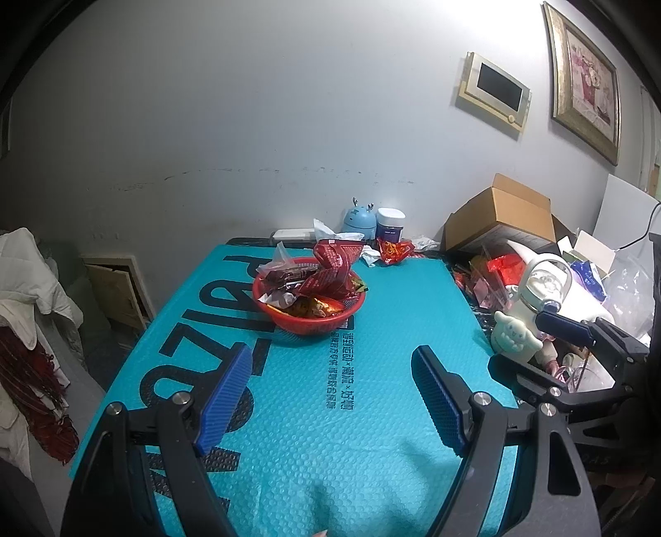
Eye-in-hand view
Operator: How far from the camera would you say the teal bubble mat @ (372, 314) is (centimetres)?
Robot: 44.3
Operator: Find the difference in distance from the camera, the white-lidded jar @ (391, 225) versus the cardboard box @ (504, 215). (Unit: centimetres)
Robot: 17.7
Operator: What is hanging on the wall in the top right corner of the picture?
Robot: It is a framed picture.
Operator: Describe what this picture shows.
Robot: Black gripper arms with blue pads reach over a table with a teal cover, where a red container holds wrapped packets and assorted household items are cluttered around the edges.
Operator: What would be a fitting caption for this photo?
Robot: Robot grippers poised over a cluttered teal tabletop.
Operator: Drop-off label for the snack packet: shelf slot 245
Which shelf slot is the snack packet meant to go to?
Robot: The snack packet should go to shelf slot 245.
